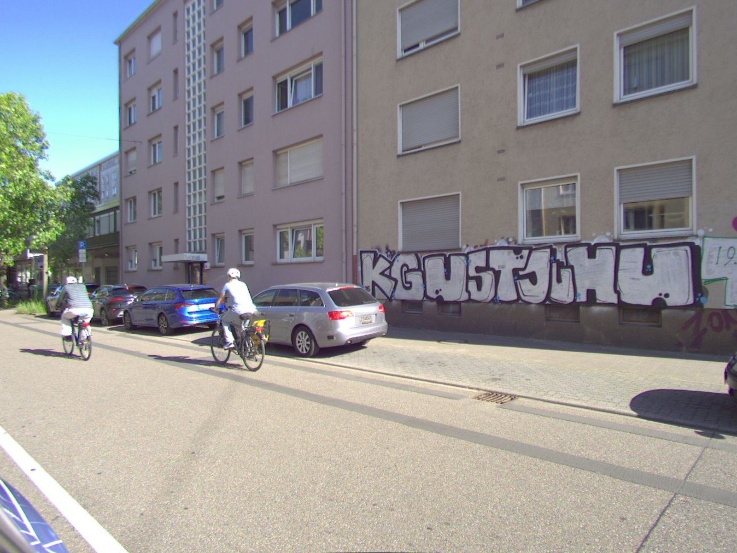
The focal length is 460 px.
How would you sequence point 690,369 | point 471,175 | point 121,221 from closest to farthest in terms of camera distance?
point 690,369 < point 471,175 < point 121,221

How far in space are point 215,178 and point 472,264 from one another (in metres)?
13.7

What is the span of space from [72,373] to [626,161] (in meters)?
11.1

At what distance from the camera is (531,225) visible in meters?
11.2

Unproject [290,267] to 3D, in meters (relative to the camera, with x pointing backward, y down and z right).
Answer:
(-16.66, -0.34, -2.81)

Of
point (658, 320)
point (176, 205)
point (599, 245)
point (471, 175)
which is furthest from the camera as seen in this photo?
point (176, 205)

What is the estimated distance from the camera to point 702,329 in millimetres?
8373

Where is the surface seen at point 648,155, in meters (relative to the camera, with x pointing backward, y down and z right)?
(-8.98, -2.33, 5.57)

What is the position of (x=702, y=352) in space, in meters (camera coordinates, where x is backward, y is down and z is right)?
(-8.36, 1.37, 6.19)

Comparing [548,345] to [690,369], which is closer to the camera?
[690,369]

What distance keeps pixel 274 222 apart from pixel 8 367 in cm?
985

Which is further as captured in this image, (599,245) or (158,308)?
(158,308)

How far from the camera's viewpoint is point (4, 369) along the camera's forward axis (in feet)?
28.0

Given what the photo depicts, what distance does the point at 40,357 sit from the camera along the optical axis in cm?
1008

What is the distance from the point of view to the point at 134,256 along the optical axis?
90.0ft

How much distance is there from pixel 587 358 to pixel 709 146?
444 cm

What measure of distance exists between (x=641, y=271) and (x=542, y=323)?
2350 millimetres

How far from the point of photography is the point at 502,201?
1107 centimetres

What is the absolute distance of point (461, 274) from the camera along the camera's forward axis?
39.0ft

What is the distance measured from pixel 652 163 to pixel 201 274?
60.6 feet

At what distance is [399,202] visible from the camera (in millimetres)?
13257

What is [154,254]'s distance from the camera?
25.1 m

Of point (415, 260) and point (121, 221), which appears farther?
point (121, 221)
